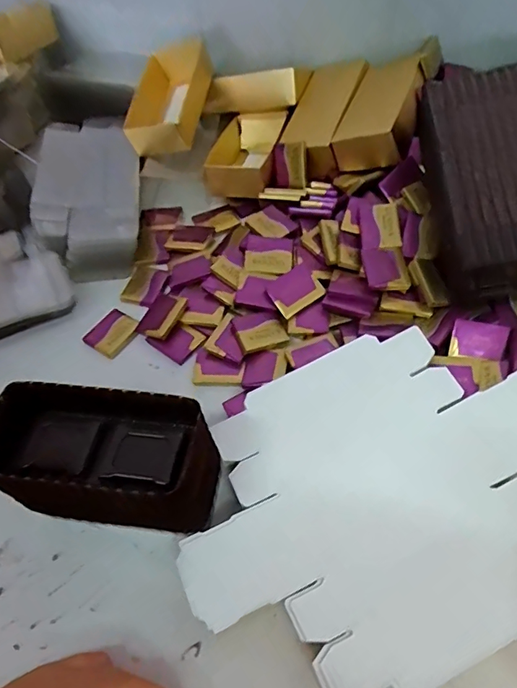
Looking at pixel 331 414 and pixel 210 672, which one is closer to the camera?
pixel 210 672

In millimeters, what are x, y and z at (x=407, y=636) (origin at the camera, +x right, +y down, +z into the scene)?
(79, 154, 236)

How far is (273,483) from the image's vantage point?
0.29 metres

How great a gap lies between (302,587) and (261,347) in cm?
18.0

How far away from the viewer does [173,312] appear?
394 millimetres

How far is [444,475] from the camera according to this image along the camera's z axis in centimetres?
28.2

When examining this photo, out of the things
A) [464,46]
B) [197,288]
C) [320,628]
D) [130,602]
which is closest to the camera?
[320,628]

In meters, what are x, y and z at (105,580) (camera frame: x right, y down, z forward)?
(-0.096, 0.149, 0.291)

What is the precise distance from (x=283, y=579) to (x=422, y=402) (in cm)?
14.1

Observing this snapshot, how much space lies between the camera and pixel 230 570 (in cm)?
26.5

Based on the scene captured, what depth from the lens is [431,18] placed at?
1.481 feet

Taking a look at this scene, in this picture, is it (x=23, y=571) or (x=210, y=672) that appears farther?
(x=23, y=571)

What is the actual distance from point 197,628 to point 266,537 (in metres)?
0.07

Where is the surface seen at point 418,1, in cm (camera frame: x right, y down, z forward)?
(14.1, -29.7, 44.6)

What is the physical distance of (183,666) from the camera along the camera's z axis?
0.26m

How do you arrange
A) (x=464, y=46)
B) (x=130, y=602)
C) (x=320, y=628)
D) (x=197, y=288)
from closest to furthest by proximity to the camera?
(x=320, y=628) < (x=130, y=602) < (x=197, y=288) < (x=464, y=46)

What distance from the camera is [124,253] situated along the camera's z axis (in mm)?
432

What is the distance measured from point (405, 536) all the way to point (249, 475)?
0.10 m

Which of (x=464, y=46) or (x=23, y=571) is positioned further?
(x=464, y=46)

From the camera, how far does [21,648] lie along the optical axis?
0.27 m

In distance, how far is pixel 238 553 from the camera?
0.27m

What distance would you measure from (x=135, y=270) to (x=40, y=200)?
0.310 feet

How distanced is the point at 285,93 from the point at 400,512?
408 millimetres
